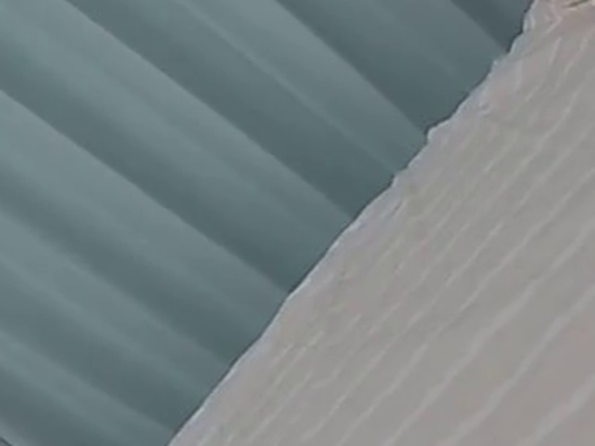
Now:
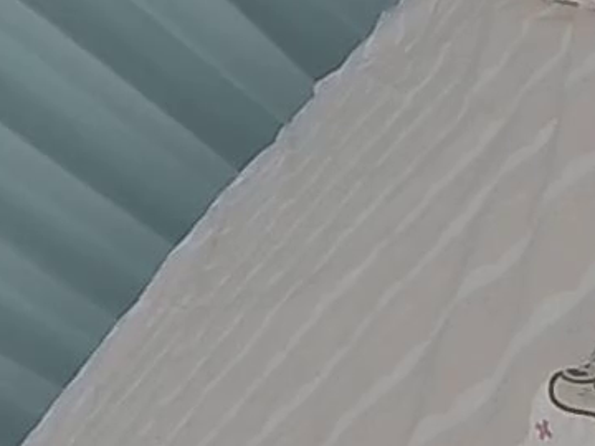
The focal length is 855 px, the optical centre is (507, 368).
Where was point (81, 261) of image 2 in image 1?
[191, 308]
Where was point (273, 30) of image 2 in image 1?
[378, 80]
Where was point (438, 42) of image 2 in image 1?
[564, 87]
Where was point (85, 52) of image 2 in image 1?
[194, 101]
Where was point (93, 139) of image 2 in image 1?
[202, 186]
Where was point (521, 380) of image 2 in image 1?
out of view
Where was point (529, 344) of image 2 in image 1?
out of view
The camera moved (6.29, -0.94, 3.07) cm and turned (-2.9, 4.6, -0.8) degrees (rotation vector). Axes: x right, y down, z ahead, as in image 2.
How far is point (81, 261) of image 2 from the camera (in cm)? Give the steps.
In image 1: (191, 308)
Lens distortion: too large to triangulate
Estimated depth ≈ 146.0 cm
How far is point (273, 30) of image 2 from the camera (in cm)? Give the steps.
In image 1: (378, 80)
Lens distortion: too large to triangulate
Estimated depth ≈ 136.7 cm
